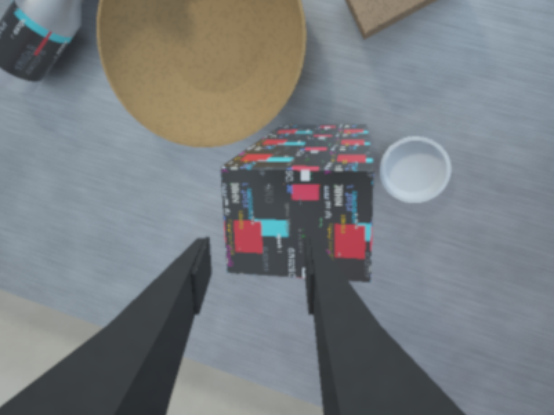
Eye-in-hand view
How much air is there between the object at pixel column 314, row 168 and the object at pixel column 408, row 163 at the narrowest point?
0.5 inches.
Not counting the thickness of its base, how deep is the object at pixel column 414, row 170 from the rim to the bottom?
0.5 inches.
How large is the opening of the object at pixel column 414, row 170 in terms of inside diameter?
2.0 inches.
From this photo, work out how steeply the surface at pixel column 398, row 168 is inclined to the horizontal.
0 deg.
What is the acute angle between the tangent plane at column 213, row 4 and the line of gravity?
90 deg.
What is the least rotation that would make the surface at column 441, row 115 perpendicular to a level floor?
90 deg.
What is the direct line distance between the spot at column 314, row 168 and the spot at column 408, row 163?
7.4 inches.
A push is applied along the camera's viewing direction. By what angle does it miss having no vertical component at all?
68 deg.
